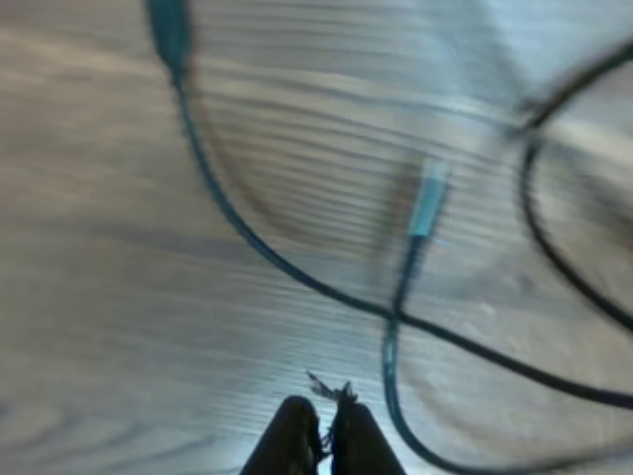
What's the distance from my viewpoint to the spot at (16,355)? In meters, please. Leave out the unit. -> 0.274
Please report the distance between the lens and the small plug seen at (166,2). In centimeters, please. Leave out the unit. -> 23.5
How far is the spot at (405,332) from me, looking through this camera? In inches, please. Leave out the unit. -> 10.4
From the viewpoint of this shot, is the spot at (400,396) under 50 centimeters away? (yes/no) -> Yes.
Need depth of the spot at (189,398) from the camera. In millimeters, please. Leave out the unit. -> 276
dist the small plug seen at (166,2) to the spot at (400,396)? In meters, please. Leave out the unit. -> 0.191
